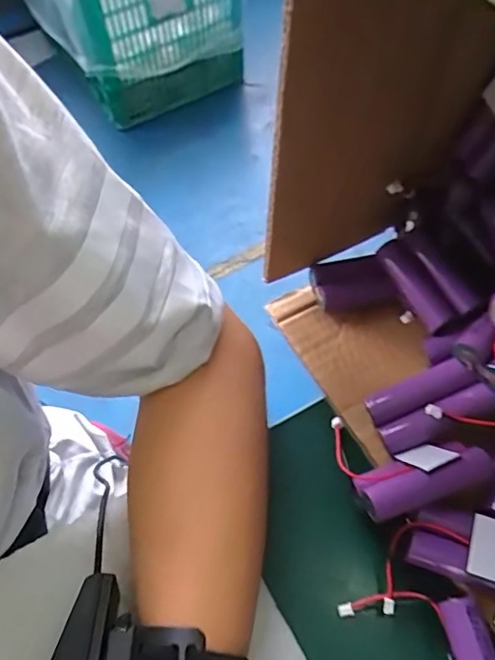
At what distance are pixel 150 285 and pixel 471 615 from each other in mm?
211

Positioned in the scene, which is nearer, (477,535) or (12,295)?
(12,295)

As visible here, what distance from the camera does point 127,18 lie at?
1371 millimetres

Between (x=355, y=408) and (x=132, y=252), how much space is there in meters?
0.166

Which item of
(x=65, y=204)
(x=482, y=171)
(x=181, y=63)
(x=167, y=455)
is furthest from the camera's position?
(x=181, y=63)

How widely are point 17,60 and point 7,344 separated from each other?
0.110 m

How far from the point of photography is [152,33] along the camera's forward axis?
144.1cm

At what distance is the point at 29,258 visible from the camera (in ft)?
0.634

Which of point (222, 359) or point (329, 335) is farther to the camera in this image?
point (329, 335)

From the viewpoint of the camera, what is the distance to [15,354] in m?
0.217

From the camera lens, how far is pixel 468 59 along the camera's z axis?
0.253 metres

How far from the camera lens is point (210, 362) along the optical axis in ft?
0.830

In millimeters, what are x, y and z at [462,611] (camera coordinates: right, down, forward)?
(100, 131, 222)

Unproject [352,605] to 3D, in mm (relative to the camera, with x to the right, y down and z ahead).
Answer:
(55, 145, 251)

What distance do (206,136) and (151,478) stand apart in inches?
60.70

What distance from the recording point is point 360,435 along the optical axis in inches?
11.83

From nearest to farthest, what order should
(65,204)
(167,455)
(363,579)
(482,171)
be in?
(65,204)
(167,455)
(363,579)
(482,171)

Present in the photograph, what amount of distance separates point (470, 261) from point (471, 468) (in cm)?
14.6

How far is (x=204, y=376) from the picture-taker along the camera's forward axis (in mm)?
251

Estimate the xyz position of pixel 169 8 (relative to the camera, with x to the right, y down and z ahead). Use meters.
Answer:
(-0.192, -0.771, 1.331)

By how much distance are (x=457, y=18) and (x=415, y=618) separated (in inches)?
10.67

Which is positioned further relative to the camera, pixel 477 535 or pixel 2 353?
pixel 477 535

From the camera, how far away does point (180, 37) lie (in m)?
1.487
